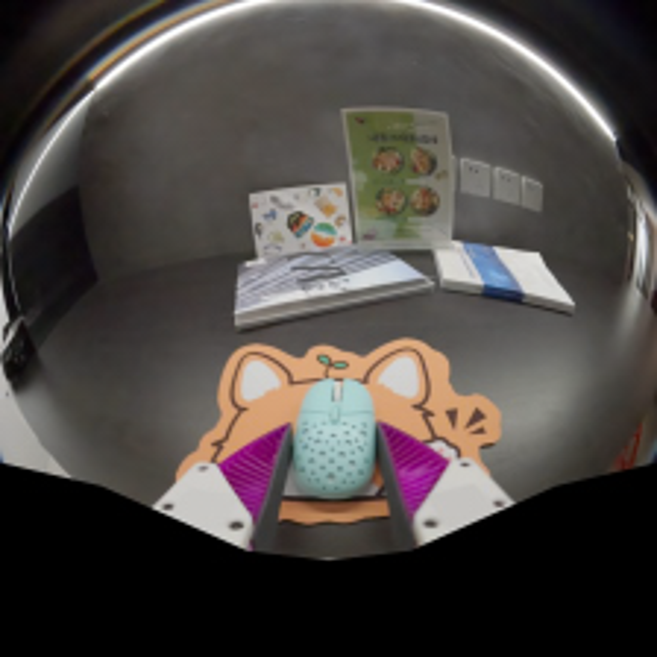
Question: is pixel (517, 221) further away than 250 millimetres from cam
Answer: yep

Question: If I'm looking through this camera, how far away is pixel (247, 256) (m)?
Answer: roughly 0.576 metres

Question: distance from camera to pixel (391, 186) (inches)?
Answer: roughly 17.3 inches

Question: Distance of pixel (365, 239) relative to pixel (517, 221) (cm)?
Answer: roughly 45.0 centimetres

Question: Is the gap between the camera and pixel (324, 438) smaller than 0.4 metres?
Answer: yep

